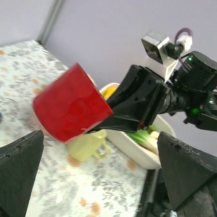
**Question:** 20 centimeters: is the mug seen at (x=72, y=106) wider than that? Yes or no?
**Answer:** no

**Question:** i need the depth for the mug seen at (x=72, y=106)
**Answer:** approx. 24.2 centimeters

